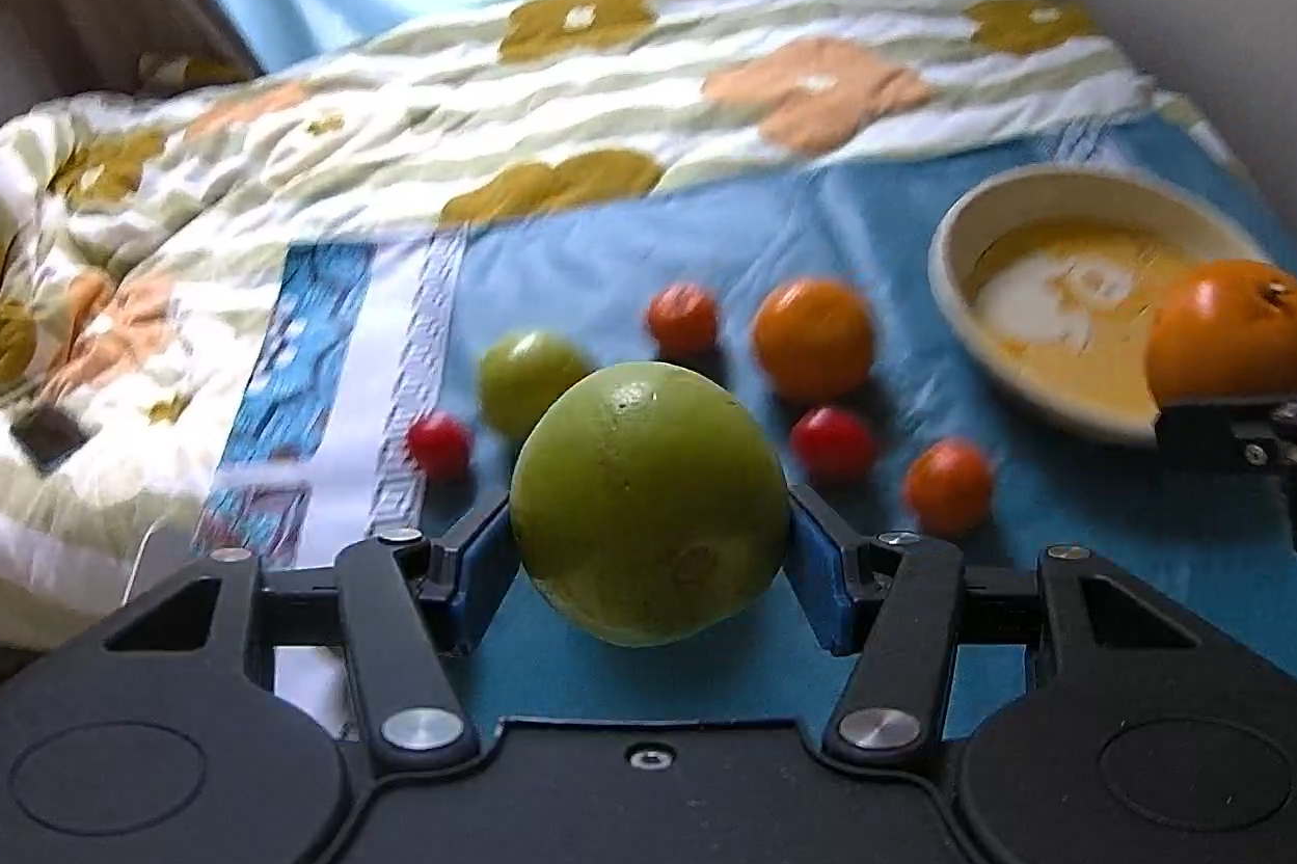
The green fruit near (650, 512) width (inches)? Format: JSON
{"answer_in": 1.9}
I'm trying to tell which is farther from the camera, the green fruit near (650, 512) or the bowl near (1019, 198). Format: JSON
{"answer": "bowl"}
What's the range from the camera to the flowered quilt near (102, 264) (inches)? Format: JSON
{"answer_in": 35.9}
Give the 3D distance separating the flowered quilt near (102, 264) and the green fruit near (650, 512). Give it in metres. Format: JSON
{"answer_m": 1.126}
